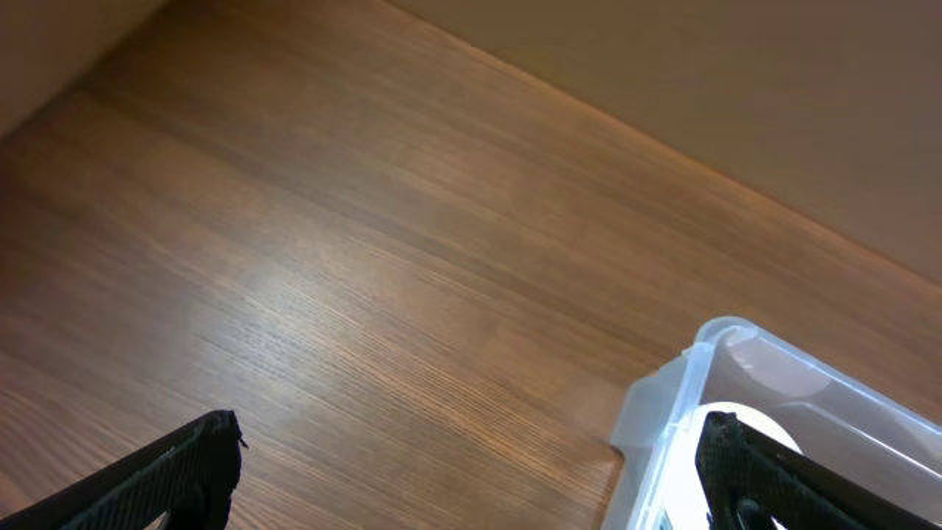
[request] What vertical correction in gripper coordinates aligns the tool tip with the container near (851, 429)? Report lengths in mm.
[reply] In the gripper's frame, the vertical correction needed to align with the container near (851, 429) is 177 millimetres down.
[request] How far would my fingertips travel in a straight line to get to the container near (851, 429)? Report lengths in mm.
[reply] Distance from the claw tips to the container near (851, 429) is estimated at 366 millimetres.
